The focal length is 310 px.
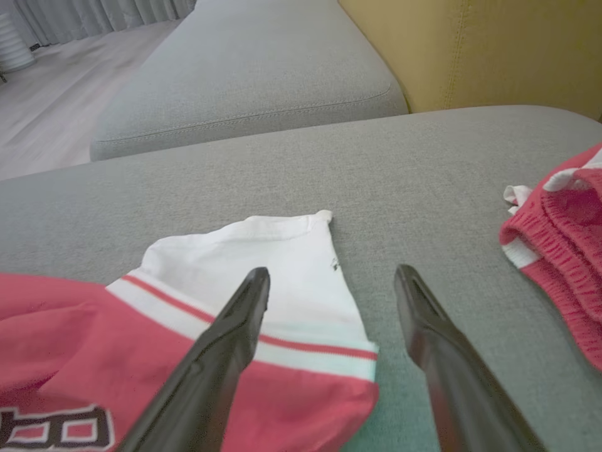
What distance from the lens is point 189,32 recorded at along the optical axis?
2.870ft

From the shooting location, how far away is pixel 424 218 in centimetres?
22.6

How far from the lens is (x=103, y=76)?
6.822 ft

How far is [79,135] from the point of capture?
1459 mm

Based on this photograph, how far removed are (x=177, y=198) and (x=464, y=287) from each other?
0.808 ft

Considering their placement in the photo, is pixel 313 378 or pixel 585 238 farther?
pixel 585 238

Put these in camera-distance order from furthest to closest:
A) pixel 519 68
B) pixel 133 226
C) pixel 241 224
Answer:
pixel 519 68 > pixel 133 226 > pixel 241 224

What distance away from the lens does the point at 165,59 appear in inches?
28.27

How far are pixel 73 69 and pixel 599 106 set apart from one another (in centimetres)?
291.2

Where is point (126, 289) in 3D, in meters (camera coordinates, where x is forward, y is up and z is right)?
(0.173, -0.035, -0.095)

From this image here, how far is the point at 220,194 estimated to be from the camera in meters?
0.283

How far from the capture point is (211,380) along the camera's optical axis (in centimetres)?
6.9

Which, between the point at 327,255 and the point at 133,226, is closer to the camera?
the point at 327,255

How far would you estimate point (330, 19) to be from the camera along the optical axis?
816mm

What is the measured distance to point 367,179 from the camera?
271 millimetres

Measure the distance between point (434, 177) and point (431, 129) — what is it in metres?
0.090

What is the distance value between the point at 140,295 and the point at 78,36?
160.39 inches

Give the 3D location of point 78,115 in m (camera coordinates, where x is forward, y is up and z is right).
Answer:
(1.645, 0.543, -1.099)

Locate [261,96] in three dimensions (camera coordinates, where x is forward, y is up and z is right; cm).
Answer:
(52.9, 20.9, -6.3)

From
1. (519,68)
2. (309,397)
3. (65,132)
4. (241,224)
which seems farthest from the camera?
(65,132)

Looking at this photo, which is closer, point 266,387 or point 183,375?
point 183,375

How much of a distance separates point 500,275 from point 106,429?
23.4 centimetres

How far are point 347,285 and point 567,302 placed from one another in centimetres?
12.3
